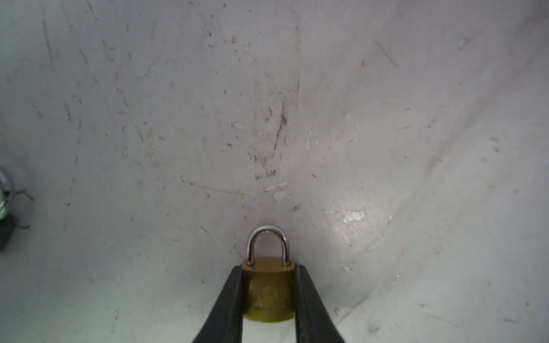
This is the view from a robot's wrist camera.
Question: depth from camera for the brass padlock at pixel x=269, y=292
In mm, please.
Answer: 86 millimeters

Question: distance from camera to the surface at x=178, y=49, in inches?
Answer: 3.4 inches

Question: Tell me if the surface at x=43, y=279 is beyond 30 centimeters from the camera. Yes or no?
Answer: no

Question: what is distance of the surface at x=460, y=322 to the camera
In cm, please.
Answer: 9.4 centimeters

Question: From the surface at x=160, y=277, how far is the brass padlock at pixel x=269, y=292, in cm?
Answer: 6.0 centimeters

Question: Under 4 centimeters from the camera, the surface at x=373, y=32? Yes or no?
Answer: no

